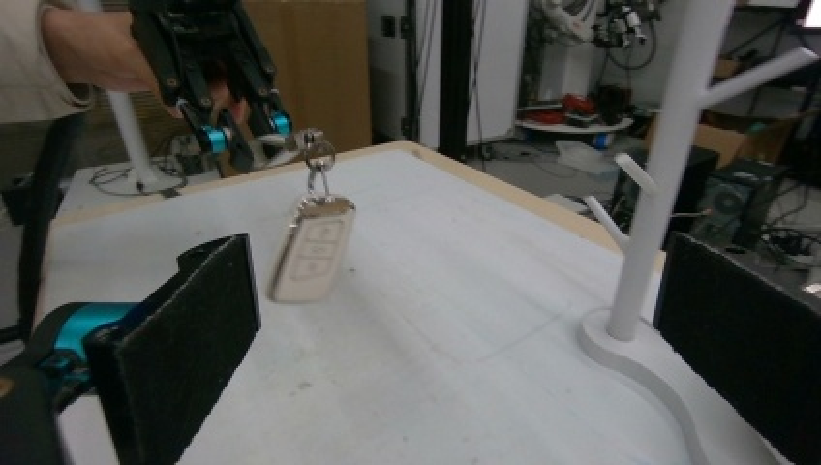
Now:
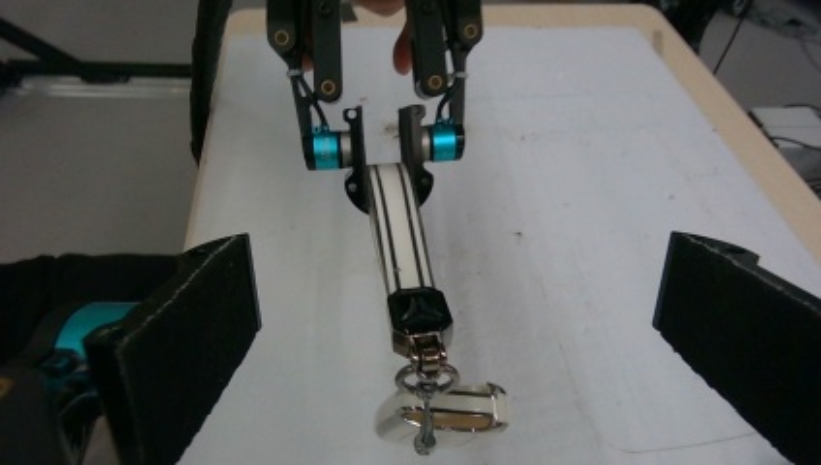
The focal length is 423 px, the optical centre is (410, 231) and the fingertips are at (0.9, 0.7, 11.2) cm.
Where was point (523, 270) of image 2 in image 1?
[363, 288]
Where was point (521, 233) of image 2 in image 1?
[354, 269]
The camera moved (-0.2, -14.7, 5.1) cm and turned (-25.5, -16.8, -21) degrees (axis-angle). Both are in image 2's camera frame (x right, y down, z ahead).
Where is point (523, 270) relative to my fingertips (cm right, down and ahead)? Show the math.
In image 1: (363, 288)
Lens distortion: small
Without the rotation = (363, 288) rotated by (25.5, 16.8, 21) degrees = (506, 99)
Disparity in y = 99 − 270 = -171 px
Pixels from centre = 99 − 231 = -132 px
Depth = (focal length × move down − pixels from centre × move ahead) ÷ disparity = (423 × (-14.7) − (-132) × 5.1) ÷ (-171) = (-6218.1 − (-673.2)) ÷ (-171) = -5544.9 ÷ (-171) = 32.4 cm
Right of the camera = (x − centre x) × depth ÷ focal length = (523 − 410) × 32.4 ÷ 423 = 8.7 cm
Down from the camera = (y − centre y) × depth ÷ focal length = (270 − 231) × 32.4 ÷ 423 = 3.0 cm
Offset = (right, down, depth) − fingertips = (8.7, 3.0, 32.4) − (0.9, 0.7, 11.2) = (7.8, 2.3, 21.2) cm
Between the fingers? no
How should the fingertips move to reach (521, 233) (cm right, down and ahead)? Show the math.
In image 1: (354, 269)
Lens distortion: small
Without the rotation = (354, 269) rotated by (25.5, 16.8, 21) degrees = (505, 76)
Disparity in y = 76 − 233 = -157 px
Pixels from centre = 76 − 231 = -155 px
Depth = (focal length × move down − pixels from centre × move ahead) ÷ disparity = (423 × (-14.7) − (-155) × 5.1) ÷ (-157) = (-6218.1 − (-790.5)) ÷ (-157) = -5427.6 ÷ (-157) = 34.6 cm
Right of the camera = (x − centre x) × depth ÷ focal length = (521 − 410) × 34.6 ÷ 423 = 9.1 cm
Down from the camera = (y − centre y) × depth ÷ focal length = (233 − 231) × 34.6 ÷ 423 = 0.2 cm
Offset = (right, down, depth) − fingertips = (9.1, 0.2, 34.6) − (0.9, 0.7, 11.2) = (8.2, -0.5, 23.4) cm
Between the fingers? no
